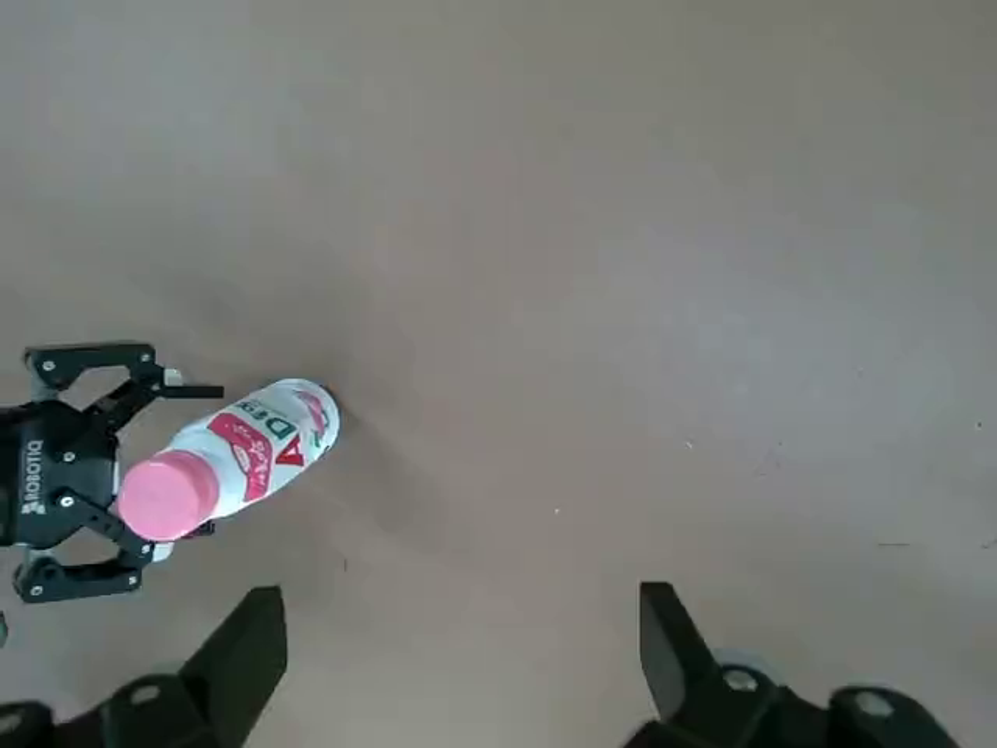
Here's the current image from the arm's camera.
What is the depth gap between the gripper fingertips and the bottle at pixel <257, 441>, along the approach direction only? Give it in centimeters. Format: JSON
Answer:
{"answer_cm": 17.3}
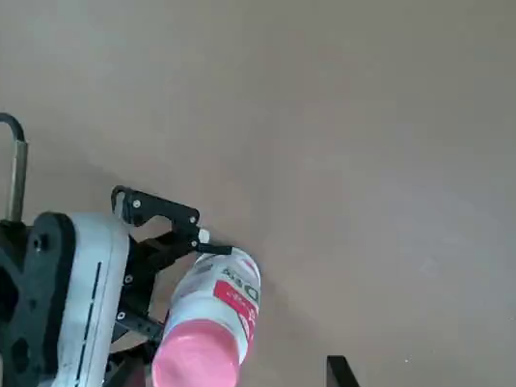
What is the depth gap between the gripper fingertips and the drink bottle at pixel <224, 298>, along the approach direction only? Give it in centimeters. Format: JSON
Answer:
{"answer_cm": 5.1}
